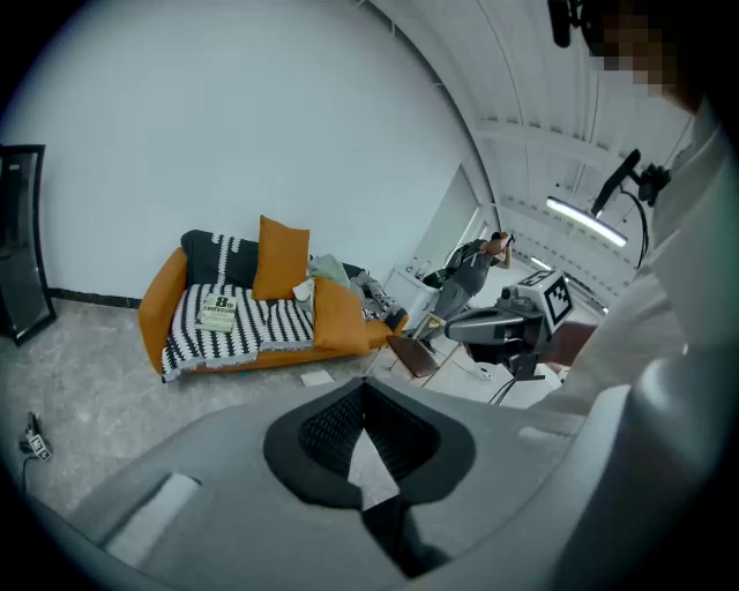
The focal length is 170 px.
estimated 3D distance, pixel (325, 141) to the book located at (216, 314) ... 126.3cm
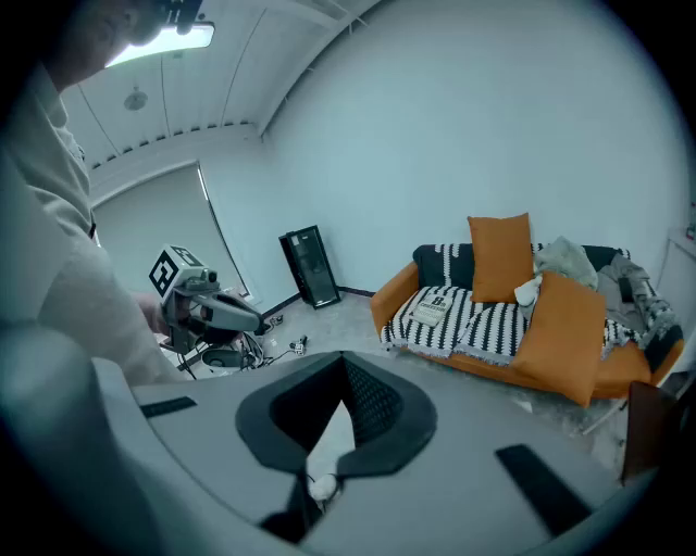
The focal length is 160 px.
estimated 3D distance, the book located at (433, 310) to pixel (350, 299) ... 133.9cm
